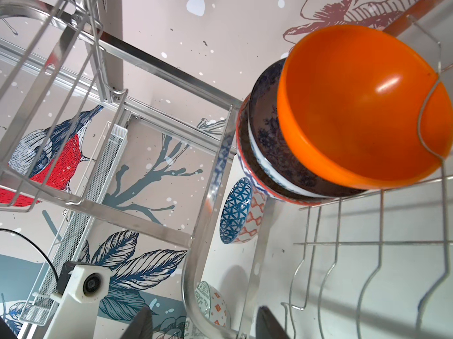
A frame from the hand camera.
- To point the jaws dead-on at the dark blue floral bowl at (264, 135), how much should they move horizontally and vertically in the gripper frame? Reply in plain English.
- The gripper is lined up with the dark blue floral bowl at (264, 135) once it moves 4.7 cm right and 4.9 cm up.
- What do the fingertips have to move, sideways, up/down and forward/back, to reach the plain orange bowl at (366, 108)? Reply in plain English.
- In gripper coordinates, the offset from the fingertips to the plain orange bowl at (366, 108) is 12.3 cm right, 6.6 cm up and 10.9 cm forward.
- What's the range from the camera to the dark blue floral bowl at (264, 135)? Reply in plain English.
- The depth at the dark blue floral bowl at (264, 135) is 16.4 cm.
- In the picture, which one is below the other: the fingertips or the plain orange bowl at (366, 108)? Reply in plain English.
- The fingertips appear below the plain orange bowl at (366, 108) in the picture.
